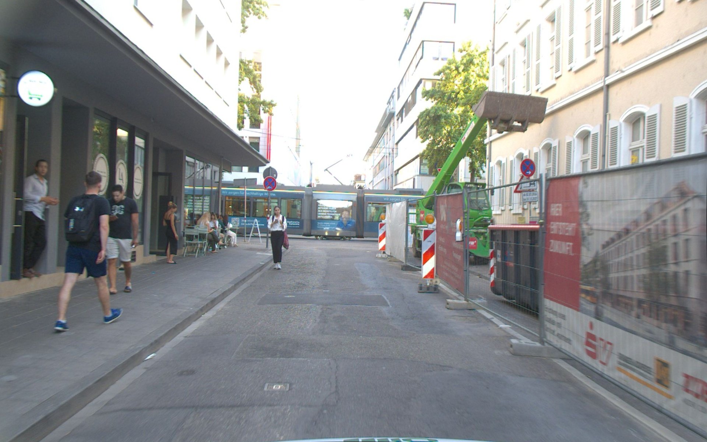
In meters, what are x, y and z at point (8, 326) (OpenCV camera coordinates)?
(-4.01, 1.19, 6.80)

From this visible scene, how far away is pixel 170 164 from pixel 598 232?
15155mm

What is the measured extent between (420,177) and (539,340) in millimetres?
42742

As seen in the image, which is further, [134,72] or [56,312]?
[134,72]

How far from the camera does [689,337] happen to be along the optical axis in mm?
4156

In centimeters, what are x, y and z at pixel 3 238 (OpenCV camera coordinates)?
(-502, 29, 838)

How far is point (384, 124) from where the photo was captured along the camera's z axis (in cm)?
7942

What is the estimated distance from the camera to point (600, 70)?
52.0ft

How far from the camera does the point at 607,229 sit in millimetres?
5338

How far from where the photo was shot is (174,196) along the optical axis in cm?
1785

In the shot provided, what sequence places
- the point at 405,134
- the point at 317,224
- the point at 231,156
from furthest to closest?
the point at 405,134 → the point at 317,224 → the point at 231,156

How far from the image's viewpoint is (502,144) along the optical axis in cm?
2502

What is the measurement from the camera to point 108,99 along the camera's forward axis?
11978mm

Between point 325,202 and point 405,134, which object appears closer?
point 325,202

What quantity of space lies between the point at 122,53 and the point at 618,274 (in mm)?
7542

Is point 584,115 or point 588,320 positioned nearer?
point 588,320

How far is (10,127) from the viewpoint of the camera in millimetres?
8458

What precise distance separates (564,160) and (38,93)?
14511 millimetres

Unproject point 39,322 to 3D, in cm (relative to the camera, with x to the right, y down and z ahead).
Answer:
(-383, 120, 713)

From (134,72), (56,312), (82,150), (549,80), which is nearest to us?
(56,312)

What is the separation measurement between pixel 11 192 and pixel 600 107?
1374 centimetres

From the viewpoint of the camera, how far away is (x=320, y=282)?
43.5 feet

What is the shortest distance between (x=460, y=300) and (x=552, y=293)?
4.73m
